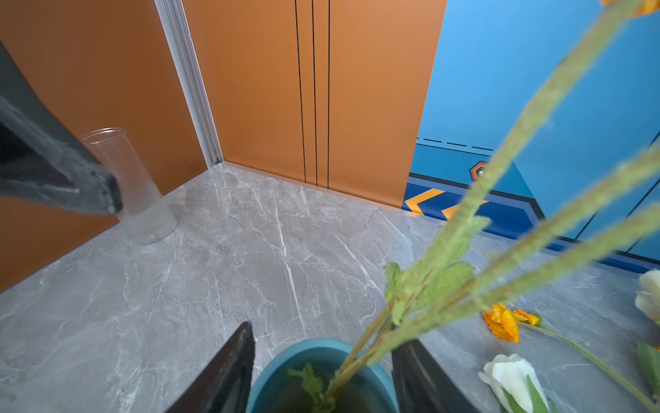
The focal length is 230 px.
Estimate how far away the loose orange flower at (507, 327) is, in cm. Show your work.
Physical span: about 3.9 cm
Endpoints: (504, 339), (513, 310)
Span in pixels = sqrt((513 - 504)^2 + (339 - 310)^2) = 30 px
Depth = focal length * physical span / span in pixels = 230 * 3.9 / 30 = 29.9 cm
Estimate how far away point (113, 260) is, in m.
0.440
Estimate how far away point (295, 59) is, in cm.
51.2
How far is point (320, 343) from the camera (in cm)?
11.6
